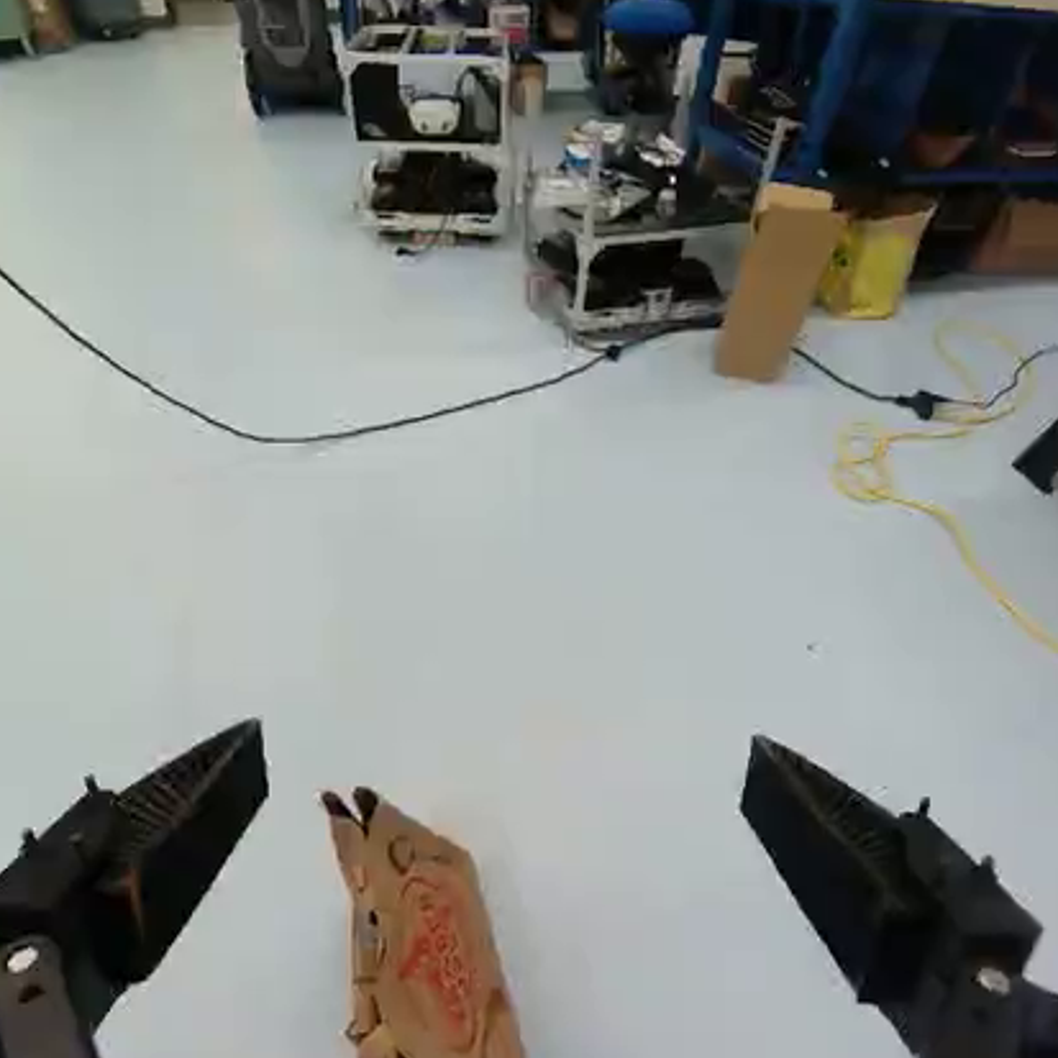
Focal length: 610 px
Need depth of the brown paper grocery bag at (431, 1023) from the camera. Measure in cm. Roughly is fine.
61 centimetres
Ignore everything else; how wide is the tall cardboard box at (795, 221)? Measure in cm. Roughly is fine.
20 centimetres
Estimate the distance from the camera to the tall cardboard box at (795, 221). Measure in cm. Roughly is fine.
144 centimetres
